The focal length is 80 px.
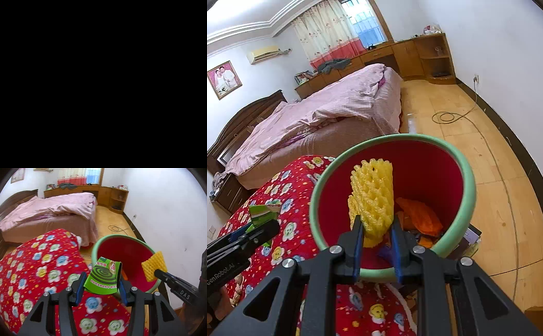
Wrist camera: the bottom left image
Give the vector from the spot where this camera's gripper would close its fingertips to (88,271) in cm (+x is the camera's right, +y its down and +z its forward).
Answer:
(-3.6, 1.2, 6.5)

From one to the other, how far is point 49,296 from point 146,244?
13.40 inches

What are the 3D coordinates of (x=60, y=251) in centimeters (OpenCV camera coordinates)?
(-13.6, -0.5, 23.0)

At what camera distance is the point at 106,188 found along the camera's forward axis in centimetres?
204.0

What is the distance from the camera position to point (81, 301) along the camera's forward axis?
0.15 metres

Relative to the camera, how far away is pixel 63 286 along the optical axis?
0.16 metres

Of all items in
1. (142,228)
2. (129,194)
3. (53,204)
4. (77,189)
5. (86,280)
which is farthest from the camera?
(77,189)

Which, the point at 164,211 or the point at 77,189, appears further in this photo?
the point at 77,189

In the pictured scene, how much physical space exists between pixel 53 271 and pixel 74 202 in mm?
760

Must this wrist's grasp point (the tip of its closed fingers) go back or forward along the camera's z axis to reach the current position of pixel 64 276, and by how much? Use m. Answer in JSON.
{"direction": "forward", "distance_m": 0.048}

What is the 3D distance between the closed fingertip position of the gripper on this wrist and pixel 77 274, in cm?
8.6

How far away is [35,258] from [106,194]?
2891 mm

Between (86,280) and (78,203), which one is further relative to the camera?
(78,203)

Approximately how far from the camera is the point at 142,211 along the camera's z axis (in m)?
1.21

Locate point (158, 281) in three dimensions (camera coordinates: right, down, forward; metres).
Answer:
(0.166, 0.084, 0.185)

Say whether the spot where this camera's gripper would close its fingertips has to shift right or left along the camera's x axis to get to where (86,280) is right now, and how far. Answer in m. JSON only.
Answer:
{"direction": "left", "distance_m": 0.021}

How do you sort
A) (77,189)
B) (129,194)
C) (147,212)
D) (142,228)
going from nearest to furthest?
(147,212)
(142,228)
(129,194)
(77,189)

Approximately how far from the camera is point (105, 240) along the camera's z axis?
27.2 cm

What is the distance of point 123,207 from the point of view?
2.08 m

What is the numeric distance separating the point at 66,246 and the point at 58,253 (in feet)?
0.12

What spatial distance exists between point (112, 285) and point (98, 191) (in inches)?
121.80

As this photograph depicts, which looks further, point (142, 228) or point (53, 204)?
point (142, 228)

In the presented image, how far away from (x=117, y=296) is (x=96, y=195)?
3.14m

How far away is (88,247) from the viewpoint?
0.96m

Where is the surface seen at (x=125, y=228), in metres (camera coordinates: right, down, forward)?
(0.494, -0.534, 1.595)

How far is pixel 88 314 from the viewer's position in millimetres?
129

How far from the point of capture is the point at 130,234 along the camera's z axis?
1.45 meters
